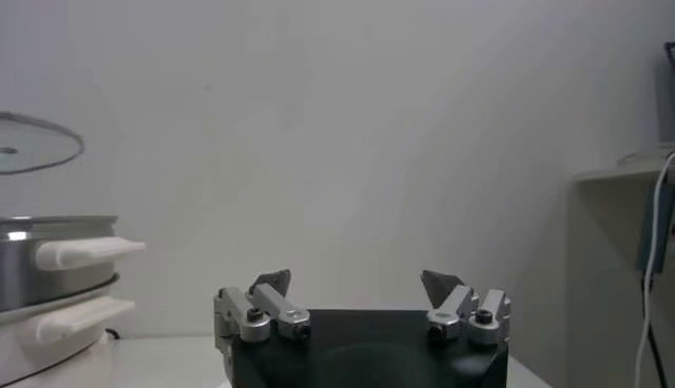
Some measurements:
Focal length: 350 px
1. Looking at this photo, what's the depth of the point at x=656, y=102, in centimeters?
77.3 centimeters.
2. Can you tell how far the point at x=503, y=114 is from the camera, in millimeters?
732 millimeters.
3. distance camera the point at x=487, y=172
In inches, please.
28.6 inches.
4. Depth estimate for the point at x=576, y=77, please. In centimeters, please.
75.2 centimeters.
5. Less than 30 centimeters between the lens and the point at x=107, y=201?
No.
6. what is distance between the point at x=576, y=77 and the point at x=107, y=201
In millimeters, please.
990 millimeters.
